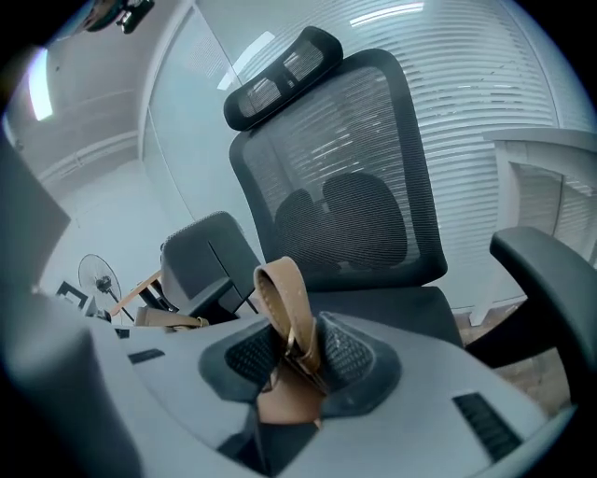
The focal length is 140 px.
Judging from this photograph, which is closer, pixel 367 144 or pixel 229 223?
pixel 367 144

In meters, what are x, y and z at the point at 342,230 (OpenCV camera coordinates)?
(0.092, -0.023, 0.302)

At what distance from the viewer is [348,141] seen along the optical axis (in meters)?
0.242

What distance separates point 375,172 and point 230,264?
1.925 feet

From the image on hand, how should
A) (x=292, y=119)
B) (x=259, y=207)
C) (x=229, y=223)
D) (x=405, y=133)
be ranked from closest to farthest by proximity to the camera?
(x=405, y=133) → (x=292, y=119) → (x=259, y=207) → (x=229, y=223)

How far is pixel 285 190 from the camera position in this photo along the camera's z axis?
0.342 metres

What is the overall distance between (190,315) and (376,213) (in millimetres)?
452

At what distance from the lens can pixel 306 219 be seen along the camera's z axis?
336 mm

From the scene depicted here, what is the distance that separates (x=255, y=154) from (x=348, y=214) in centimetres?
31.1

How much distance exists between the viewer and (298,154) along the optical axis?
302 mm

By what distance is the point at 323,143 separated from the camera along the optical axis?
267 millimetres

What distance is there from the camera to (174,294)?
15.14 inches

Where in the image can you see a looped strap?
(285, 304)

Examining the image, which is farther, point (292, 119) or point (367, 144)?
point (292, 119)

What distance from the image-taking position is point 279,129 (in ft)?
1.000

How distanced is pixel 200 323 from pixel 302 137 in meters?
0.415

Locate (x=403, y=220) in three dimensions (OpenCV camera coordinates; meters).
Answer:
(0.196, -0.038, 0.235)

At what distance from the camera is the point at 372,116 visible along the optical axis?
0.203 meters
